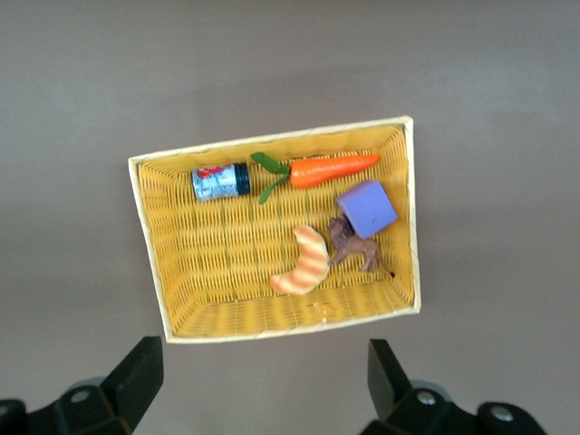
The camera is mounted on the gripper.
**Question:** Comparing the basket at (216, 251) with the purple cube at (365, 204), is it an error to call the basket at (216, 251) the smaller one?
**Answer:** Yes

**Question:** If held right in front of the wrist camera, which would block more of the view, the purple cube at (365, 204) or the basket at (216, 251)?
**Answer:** The basket

